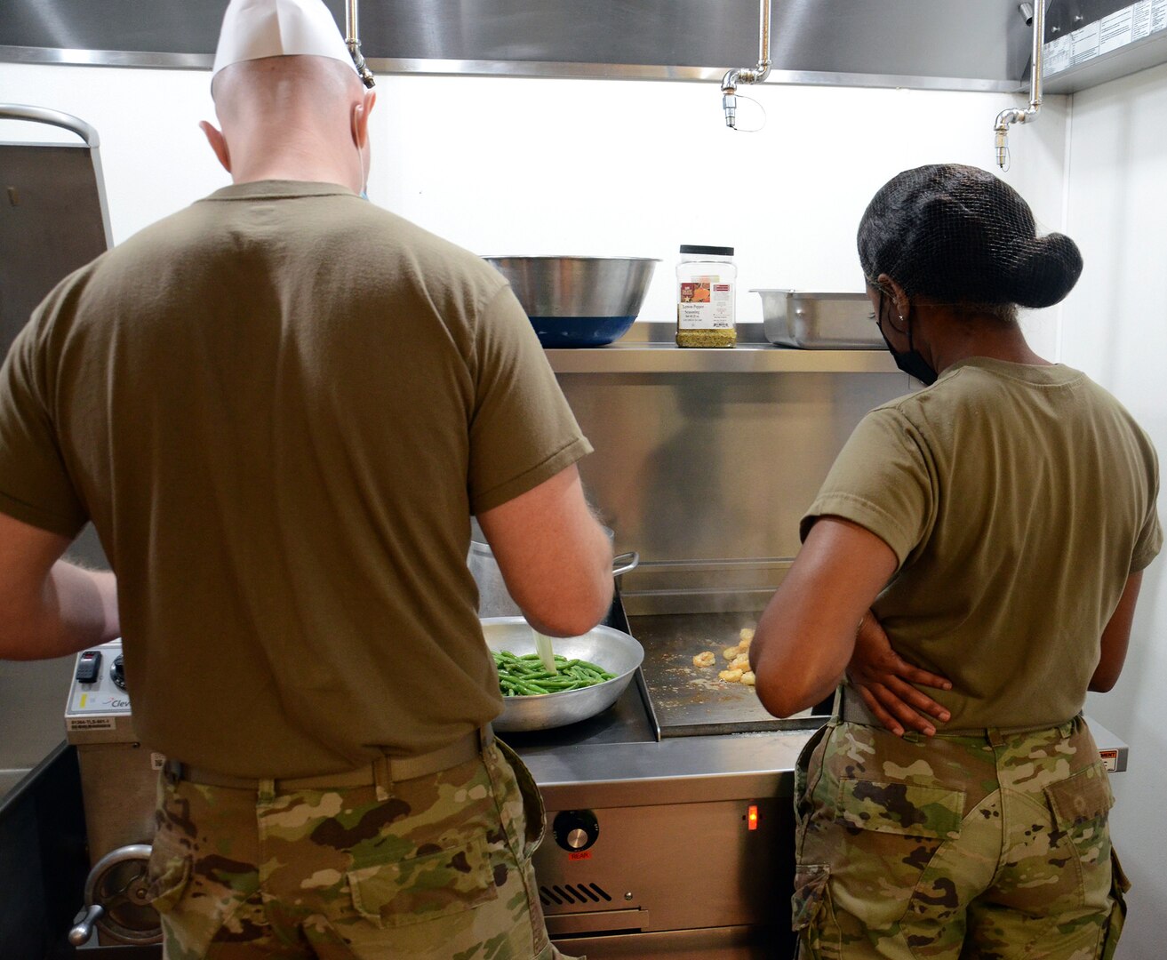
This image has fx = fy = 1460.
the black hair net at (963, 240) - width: 0.19 m
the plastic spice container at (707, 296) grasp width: 0.11 m
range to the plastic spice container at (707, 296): 2.75 m
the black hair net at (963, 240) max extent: 0.32 m
